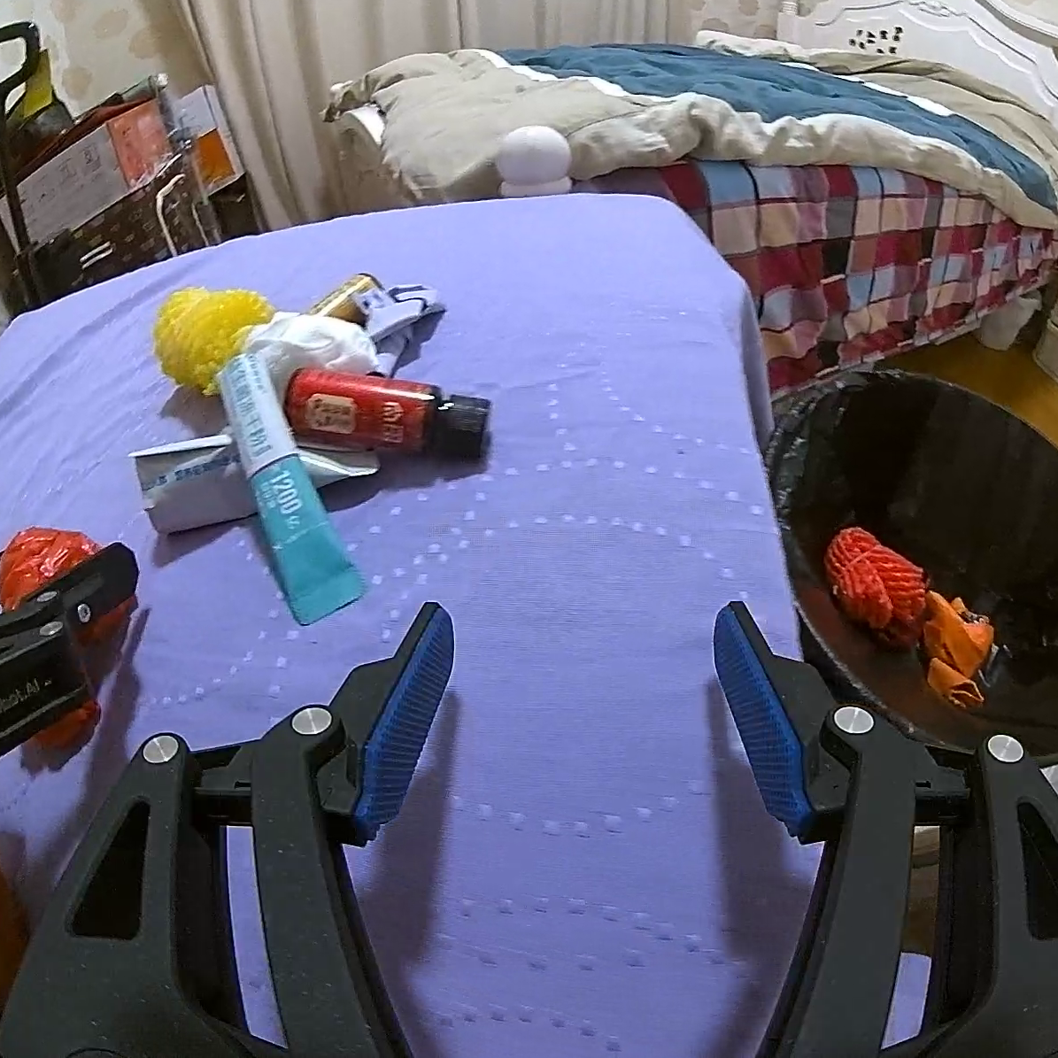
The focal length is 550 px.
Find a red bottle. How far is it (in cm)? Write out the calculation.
Location: (364, 413)
Edge pixels: (382, 449), (390, 378)
Apparent size = √((390 - 382)² + (449 - 378)²) = 71 px
True size ≈ 2.3 cm
Distance = focal length · true size / apparent size = 550 · 2.3 / 71 = 17.8 cm
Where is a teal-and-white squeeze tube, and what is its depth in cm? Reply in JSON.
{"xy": [320, 580], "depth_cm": 14.5}
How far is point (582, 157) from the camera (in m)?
0.413
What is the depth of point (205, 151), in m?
1.135
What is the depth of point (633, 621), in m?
0.139
